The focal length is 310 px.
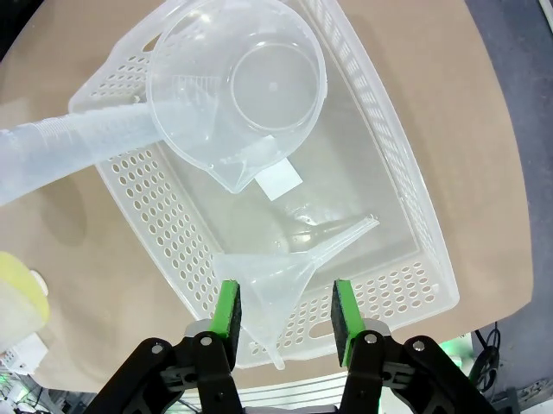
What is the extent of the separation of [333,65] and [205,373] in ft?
0.786

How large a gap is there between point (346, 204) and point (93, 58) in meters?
0.303

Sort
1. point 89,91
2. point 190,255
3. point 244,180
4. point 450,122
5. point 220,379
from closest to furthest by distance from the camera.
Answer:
point 220,379, point 244,180, point 89,91, point 450,122, point 190,255

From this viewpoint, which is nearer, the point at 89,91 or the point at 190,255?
the point at 89,91

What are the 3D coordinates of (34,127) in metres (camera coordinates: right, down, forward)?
(-0.112, -0.039, 0.111)

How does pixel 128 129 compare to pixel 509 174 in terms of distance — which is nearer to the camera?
pixel 128 129

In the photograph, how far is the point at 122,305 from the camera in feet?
1.275

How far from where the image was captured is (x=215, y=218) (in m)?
0.309

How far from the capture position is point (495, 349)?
0.457 meters

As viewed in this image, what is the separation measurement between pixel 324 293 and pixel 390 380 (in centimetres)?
22.3

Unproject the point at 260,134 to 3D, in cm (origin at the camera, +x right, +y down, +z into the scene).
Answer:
(-1.5, -6.7, 27.0)

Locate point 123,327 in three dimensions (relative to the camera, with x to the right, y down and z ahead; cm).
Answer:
(-23.0, 17.4, 40.7)

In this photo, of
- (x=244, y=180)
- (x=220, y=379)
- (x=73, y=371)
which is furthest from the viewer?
(x=73, y=371)

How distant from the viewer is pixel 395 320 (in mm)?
229

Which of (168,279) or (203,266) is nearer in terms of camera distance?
(168,279)

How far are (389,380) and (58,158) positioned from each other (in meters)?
0.169

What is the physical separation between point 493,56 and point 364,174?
3.572 ft

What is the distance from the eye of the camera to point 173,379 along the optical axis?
0.091 metres

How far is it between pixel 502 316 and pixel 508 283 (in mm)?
51

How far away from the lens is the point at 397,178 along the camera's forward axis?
0.258 meters

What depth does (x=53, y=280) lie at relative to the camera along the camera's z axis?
40.7cm

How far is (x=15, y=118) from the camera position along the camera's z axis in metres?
0.311

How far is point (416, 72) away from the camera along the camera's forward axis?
0.228 m
